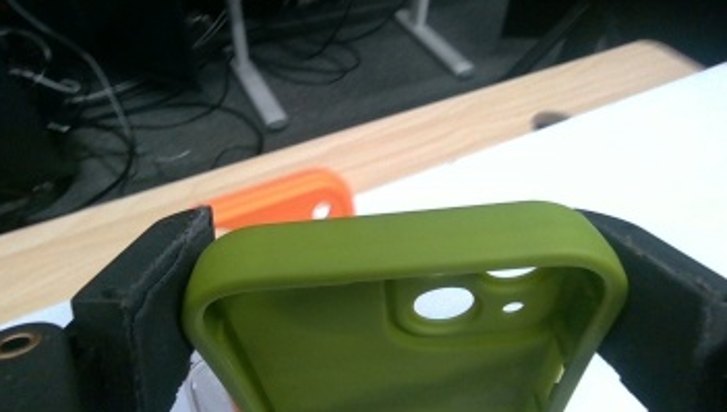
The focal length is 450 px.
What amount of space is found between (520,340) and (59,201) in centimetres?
141.8

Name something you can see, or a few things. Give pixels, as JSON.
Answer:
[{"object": "orange case", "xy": [284, 197]}, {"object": "green phone case", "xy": [409, 319]}]

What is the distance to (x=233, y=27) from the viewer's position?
1508 millimetres

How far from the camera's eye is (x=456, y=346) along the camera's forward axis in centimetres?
9.2

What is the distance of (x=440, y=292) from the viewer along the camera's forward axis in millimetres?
310

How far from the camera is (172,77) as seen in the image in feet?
4.77

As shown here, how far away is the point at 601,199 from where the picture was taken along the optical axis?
1.239 feet

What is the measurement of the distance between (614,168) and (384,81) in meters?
1.32

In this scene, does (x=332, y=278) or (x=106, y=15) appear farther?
(x=106, y=15)

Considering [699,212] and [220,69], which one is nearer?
[699,212]

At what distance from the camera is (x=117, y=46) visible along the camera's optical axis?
1410 mm

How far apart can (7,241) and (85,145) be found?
118.0 centimetres

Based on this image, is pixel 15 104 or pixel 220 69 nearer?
pixel 15 104

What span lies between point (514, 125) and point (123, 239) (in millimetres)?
383

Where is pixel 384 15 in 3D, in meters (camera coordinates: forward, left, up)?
(1.963, -0.090, 0.836)

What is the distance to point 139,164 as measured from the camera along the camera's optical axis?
1.31m

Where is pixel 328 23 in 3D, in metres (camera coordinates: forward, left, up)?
(1.896, 0.151, 0.775)

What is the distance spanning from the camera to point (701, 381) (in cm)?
6.4
